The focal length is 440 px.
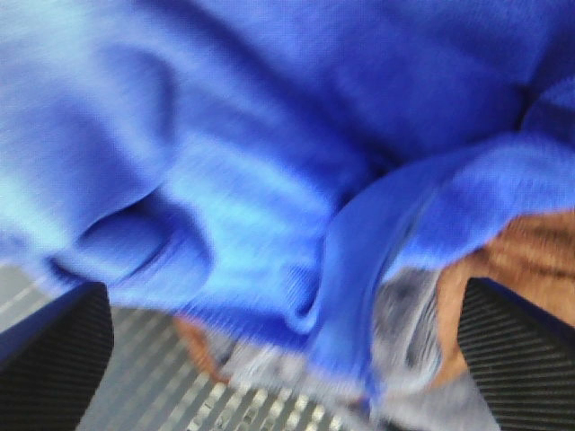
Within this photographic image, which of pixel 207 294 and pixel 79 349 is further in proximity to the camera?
pixel 207 294

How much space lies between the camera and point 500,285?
11.2 centimetres

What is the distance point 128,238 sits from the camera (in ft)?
0.537

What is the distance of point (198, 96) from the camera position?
147 millimetres

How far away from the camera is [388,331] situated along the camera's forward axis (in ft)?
0.588

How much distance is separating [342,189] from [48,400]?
10.3 cm

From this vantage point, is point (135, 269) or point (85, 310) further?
point (135, 269)

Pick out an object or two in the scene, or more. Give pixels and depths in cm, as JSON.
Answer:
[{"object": "towel", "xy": [270, 152], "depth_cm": 15.2}, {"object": "slotted floor", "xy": [252, 404], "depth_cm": 23.3}]

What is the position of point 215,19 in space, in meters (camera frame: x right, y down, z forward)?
(-0.021, -0.053, 0.134)

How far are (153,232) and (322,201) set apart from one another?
6.6 cm

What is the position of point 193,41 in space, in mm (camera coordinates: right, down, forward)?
(-28, -46, 134)

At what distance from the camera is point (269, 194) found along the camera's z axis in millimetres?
158

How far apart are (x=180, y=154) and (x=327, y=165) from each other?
0.053 metres

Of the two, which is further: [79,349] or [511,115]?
[511,115]

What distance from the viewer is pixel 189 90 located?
14.6 centimetres

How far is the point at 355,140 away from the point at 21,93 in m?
0.111

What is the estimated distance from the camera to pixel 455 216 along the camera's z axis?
0.145m

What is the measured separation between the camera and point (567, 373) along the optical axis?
0.081 meters
